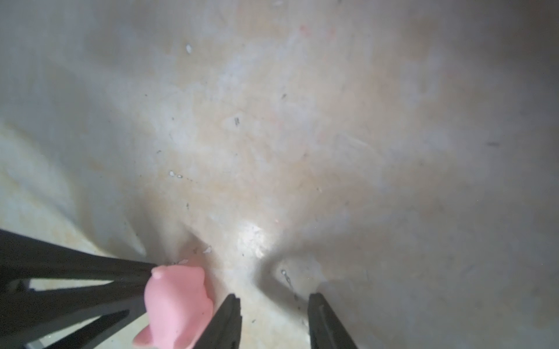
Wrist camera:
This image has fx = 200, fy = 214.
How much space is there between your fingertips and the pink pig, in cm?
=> 5.3 centimeters
